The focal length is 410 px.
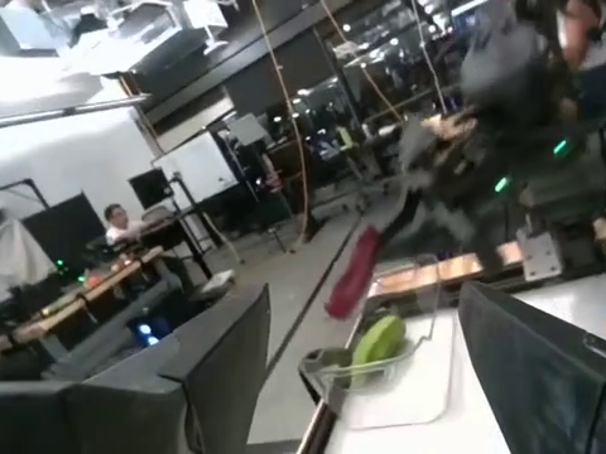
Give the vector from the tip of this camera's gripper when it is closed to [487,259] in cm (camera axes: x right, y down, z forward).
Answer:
(14.5, 0.8, 23.8)

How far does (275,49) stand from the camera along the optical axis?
456.9 cm

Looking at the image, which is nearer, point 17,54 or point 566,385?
point 566,385

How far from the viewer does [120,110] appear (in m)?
5.086

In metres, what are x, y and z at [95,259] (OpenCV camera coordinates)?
(-1.817, 0.283, 3.679)

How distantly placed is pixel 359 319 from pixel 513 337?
70.8 cm

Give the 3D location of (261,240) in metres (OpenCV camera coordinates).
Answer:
(-0.541, 0.178, 5.532)

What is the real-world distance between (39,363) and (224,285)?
165.1 cm

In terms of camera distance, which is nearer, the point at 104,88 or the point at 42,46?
the point at 42,46

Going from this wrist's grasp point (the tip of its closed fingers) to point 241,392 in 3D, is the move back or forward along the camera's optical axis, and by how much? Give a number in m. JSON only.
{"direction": "back", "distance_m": 0.026}

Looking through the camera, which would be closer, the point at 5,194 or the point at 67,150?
the point at 5,194

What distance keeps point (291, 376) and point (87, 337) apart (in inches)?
68.69

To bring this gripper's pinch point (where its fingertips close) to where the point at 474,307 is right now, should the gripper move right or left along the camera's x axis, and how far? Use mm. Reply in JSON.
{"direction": "right", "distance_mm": 24}

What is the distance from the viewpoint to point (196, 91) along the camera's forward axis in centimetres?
499.5

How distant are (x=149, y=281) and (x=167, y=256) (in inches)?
12.39

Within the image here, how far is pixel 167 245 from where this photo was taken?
3.944 meters

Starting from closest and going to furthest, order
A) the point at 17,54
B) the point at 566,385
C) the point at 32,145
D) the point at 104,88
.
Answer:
the point at 566,385, the point at 17,54, the point at 32,145, the point at 104,88

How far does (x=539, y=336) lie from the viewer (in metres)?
0.070

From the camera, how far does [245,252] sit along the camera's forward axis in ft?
17.695

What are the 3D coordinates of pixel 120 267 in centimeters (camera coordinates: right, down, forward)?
(-150.7, 34.1, 346.8)

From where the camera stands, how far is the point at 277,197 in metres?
4.831

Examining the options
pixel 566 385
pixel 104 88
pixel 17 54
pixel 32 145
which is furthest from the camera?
pixel 104 88

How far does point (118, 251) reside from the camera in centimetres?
371.3

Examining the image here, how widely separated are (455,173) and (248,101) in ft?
15.670

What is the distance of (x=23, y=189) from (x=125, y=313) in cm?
150.1

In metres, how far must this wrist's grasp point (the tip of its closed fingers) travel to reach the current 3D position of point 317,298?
3.118

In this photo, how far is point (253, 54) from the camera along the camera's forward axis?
4670 millimetres
